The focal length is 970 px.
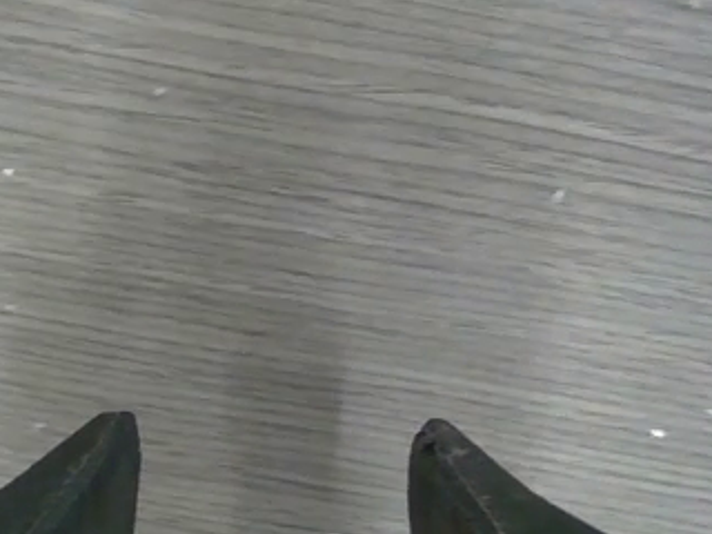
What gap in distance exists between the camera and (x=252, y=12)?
188 mm

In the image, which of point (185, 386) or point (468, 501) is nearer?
point (468, 501)

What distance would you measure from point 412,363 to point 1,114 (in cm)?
9.3

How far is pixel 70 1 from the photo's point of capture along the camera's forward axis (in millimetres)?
184

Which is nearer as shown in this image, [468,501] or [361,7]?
[468,501]

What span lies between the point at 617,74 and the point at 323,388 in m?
0.08

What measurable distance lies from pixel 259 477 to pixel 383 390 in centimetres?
3.0

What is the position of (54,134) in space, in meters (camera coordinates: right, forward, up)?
(-0.058, 0.183, 0.025)

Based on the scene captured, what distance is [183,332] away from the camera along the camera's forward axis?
18.5cm

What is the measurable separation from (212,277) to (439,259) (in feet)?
0.14

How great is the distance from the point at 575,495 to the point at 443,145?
0.07 metres

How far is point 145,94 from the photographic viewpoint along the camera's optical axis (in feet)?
0.61

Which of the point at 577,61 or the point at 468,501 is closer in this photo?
the point at 468,501

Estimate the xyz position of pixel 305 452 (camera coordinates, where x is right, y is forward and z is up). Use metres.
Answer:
(-0.010, 0.187, -0.036)

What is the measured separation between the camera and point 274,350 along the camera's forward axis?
0.612ft

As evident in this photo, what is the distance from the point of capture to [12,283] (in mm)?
181

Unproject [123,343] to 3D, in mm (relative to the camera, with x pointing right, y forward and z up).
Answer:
(-45, 183, -15)

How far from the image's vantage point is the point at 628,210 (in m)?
0.20

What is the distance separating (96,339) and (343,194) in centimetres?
5.5

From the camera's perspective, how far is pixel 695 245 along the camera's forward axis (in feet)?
0.64

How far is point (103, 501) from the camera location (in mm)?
112
